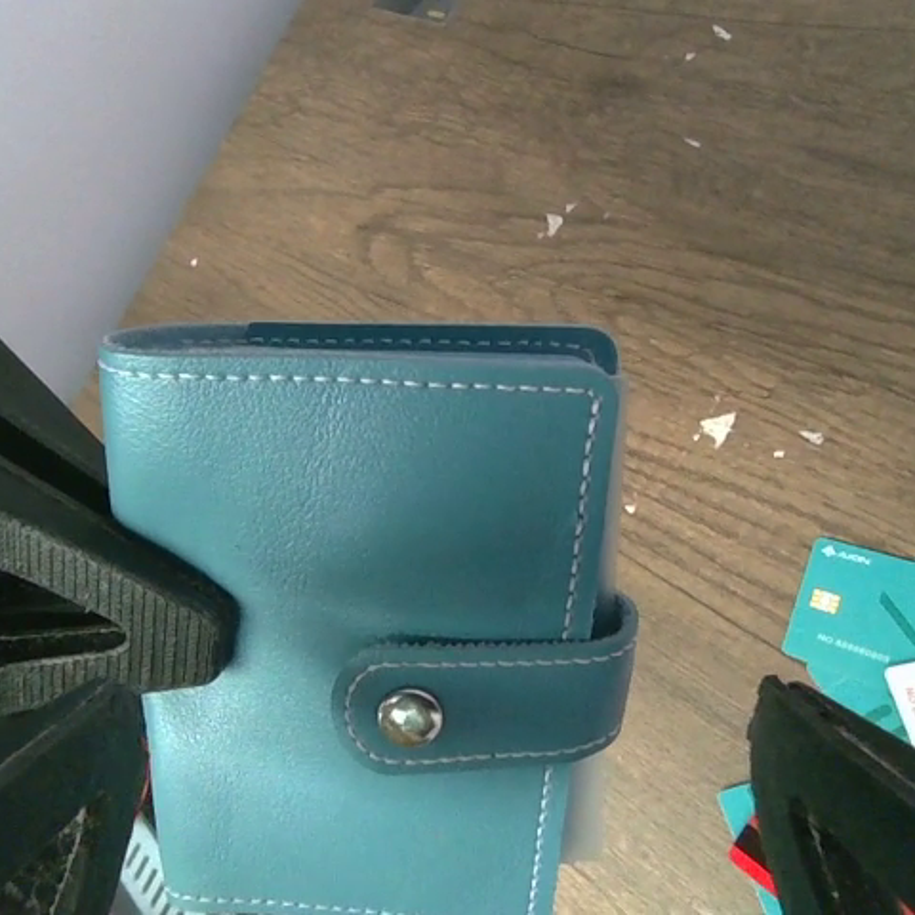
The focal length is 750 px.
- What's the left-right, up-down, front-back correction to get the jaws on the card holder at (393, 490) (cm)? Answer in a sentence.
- To bring the fingertips to the card holder at (393, 490), the gripper must move 0.8 centimeters to the left, 2.1 centimeters up and 2.4 centimeters forward.
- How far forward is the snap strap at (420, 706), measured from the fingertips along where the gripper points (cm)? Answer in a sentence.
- Moving straight along its axis, the tool tip reaches the level of the snap strap at (420, 706) after 1.3 centimeters.
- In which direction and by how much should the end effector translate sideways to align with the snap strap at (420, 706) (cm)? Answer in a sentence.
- The lateral offset of the snap strap at (420, 706) from the gripper fingertips is 0.4 centimeters to the left.
